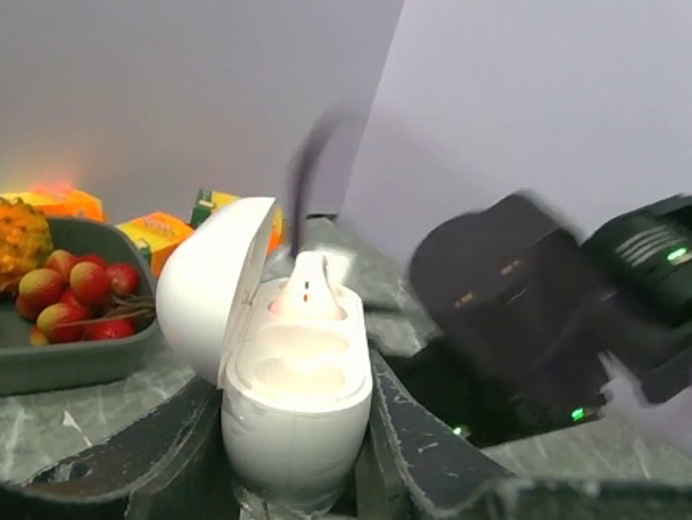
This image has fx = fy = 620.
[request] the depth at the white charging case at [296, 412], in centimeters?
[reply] around 9.3 centimeters
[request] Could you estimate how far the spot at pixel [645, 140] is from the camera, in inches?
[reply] around 31.2 inches
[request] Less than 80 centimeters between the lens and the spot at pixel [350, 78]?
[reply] nope
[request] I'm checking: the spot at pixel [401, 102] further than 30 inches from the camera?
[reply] yep
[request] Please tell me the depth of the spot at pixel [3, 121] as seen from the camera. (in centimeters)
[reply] around 70.8 centimeters
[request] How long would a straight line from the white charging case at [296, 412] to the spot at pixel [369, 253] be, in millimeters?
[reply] around 958 millimeters
